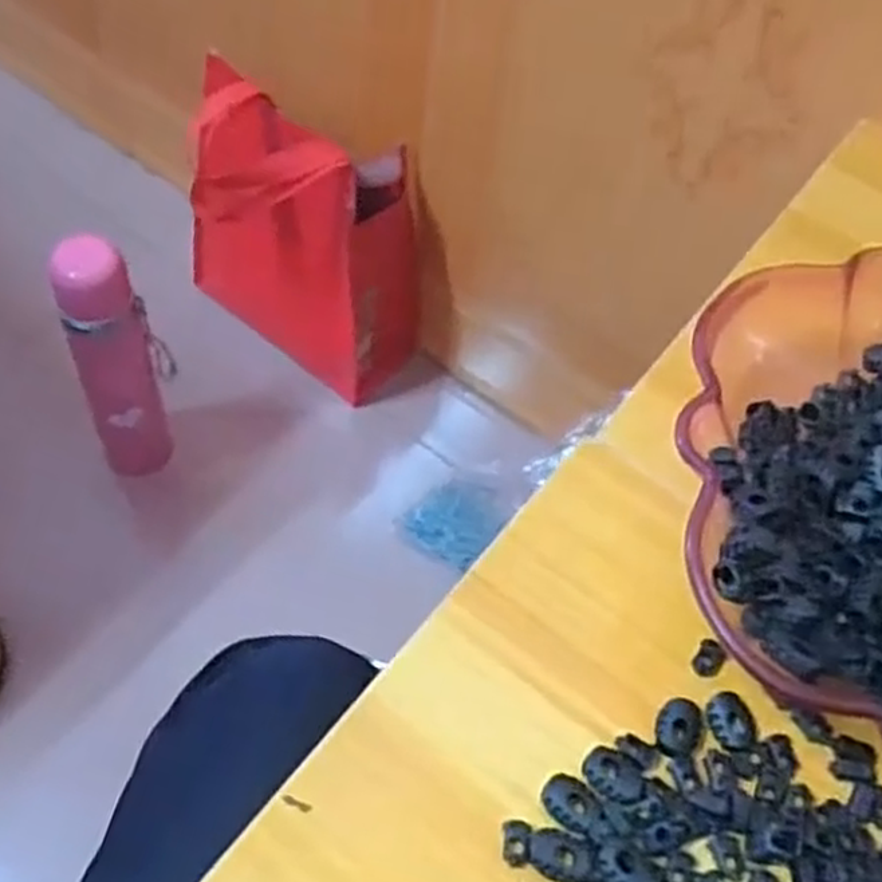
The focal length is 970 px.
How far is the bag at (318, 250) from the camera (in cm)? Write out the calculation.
Edge pixels: (209, 54), (359, 403)
Real size ≈ 38.3 cm
Size in the image = √((359 - 209)² + (403 - 54)²) = 380 px
Depth = focal length · real size / size in the image = 970 · 38.3 / 380 = 97.8 cm
